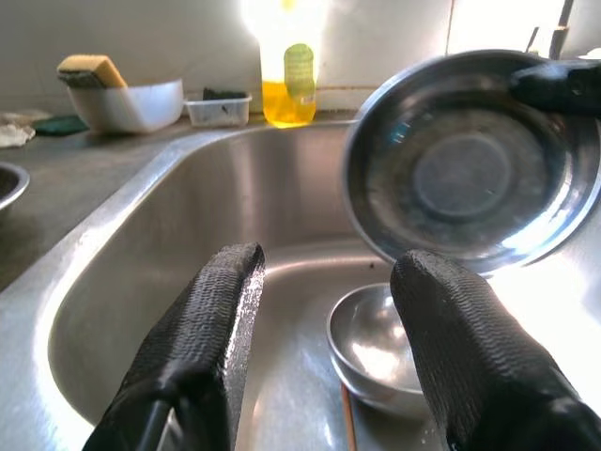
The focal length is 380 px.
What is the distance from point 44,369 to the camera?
13.3 centimetres

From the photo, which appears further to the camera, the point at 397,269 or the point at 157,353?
the point at 397,269

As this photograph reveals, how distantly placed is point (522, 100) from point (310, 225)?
12.95 inches

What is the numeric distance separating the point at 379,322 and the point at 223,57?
387 mm

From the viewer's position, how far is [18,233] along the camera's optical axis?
229mm

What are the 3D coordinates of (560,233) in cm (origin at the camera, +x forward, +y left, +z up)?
(23.1, -15.5, -0.4)

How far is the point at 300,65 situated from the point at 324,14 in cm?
9.3

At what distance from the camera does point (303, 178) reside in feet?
1.65

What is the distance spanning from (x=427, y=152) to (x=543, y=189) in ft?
0.26

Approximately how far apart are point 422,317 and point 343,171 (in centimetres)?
19.7

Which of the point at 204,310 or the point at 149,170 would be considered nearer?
the point at 204,310

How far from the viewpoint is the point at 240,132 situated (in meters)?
0.45

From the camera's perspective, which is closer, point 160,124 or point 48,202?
point 48,202

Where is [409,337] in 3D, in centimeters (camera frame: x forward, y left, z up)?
(8.9, -2.5, -2.6)

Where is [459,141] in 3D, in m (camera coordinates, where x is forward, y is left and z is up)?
(0.281, -0.115, 0.063)

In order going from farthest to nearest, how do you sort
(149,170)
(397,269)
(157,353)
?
(149,170) → (397,269) → (157,353)

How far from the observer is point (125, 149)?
0.39 m

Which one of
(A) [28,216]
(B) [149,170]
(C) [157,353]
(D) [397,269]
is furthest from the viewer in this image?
(B) [149,170]

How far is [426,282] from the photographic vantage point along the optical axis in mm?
82

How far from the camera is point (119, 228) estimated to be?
0.776 feet

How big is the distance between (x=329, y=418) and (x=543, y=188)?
0.25m

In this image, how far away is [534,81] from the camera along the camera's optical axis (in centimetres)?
22.2

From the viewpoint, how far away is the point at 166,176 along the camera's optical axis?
12.78 inches
